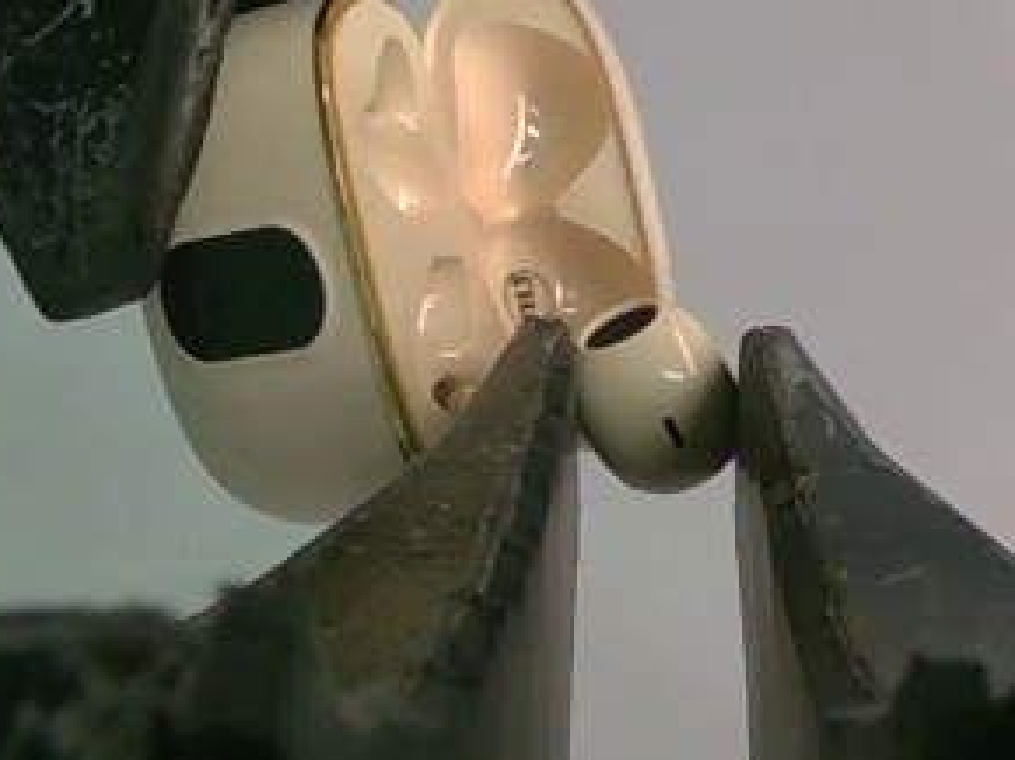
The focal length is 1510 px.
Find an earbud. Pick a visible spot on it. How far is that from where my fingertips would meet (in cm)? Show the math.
Where the fingertips would meet: pixel (656, 352), depth ≈ 14.9 cm
Earbud: pixel (656, 380), depth ≈ 13.8 cm
Forward = object depth − fingertip depth = 13.8 − 14.9 = -1.1 cm
Right of the fingertips ≈ 0.0 cm
Down from the fingertips ≈ 0.1 cm
Total distance = √(forward² + right² + down²) = √((-1.1)² + 0.0² + 0.1²) = 1.1 cm
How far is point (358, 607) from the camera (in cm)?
8.0
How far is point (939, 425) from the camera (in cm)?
77.4
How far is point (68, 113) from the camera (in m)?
0.143
